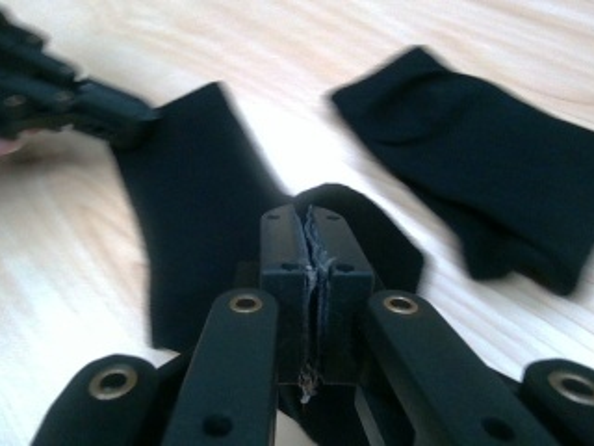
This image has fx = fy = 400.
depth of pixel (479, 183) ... 18.8 cm.
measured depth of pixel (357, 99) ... 21.8 cm.
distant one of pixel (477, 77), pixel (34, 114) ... Pixel (477, 77).
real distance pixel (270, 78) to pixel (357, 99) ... 6.0 cm.
